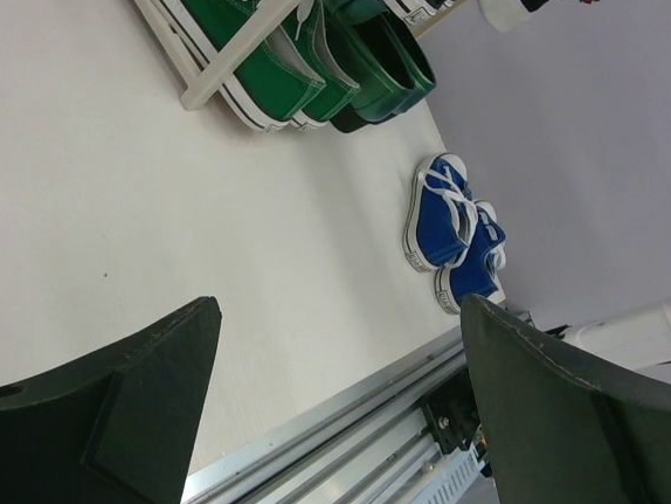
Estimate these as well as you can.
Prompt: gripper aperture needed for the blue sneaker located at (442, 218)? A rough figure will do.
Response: About 91 mm

